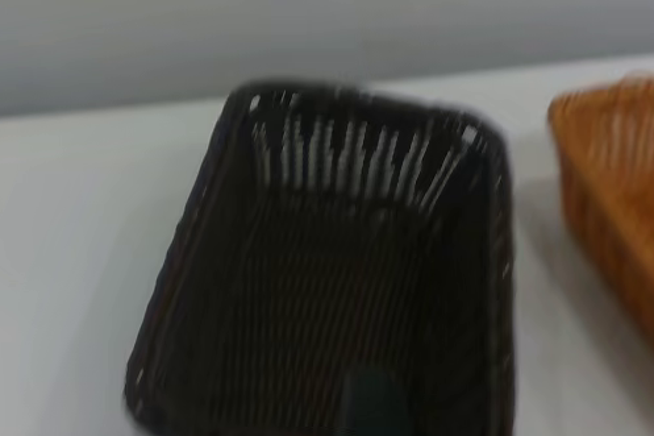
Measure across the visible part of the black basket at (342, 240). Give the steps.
Real size ≈ 22.7 cm
Edges: (154, 291), (511, 291)
Size in pixels = 511 − 154 = 357 px
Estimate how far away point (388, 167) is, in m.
0.67
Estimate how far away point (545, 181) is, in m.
0.73
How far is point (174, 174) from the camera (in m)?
0.72
